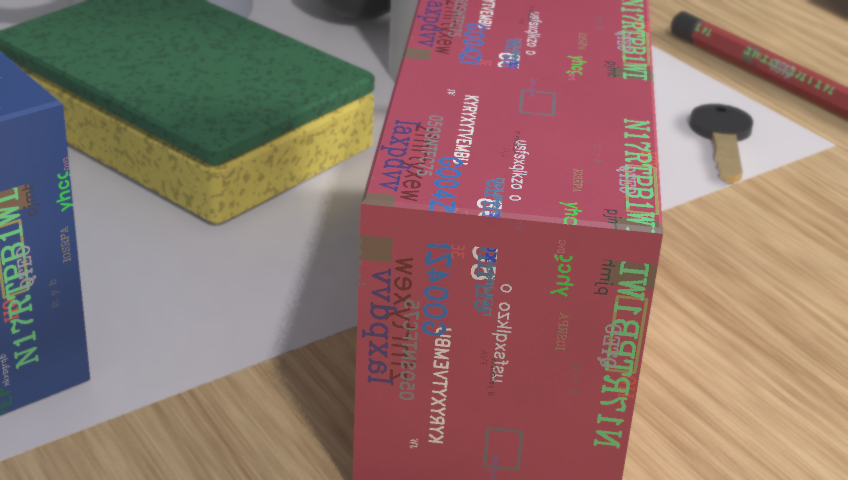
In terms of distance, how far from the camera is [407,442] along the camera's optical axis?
1.010ft

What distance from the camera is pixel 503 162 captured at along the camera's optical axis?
0.955 feet

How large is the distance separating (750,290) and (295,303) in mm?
125

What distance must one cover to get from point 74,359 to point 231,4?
0.208 meters

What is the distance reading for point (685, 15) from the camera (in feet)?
1.725

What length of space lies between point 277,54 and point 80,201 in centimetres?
7.7

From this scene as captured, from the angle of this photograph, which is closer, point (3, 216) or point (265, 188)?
point (3, 216)

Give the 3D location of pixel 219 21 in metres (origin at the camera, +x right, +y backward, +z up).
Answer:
(-0.066, -0.460, 0.071)

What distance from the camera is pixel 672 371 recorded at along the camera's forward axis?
36.0 cm

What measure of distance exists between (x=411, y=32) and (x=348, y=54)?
16.5 cm

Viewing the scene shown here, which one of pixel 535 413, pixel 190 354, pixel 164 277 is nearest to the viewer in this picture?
pixel 535 413

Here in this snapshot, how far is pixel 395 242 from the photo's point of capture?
28.0 centimetres

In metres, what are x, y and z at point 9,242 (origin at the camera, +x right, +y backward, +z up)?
(-0.091, -0.311, -0.001)

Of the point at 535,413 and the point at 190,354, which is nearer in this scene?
the point at 535,413

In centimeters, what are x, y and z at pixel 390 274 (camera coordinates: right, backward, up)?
(-0.7, -28.5, -0.7)

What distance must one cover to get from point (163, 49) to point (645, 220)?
214mm

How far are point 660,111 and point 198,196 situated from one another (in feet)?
0.544

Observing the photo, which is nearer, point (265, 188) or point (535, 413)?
point (535, 413)

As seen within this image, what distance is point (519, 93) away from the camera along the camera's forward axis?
1.042ft

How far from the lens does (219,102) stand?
0.413 m

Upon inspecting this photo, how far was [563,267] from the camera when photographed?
27.9cm

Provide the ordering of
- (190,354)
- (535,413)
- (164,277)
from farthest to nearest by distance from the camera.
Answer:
1. (164,277)
2. (190,354)
3. (535,413)

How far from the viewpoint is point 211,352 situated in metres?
0.357
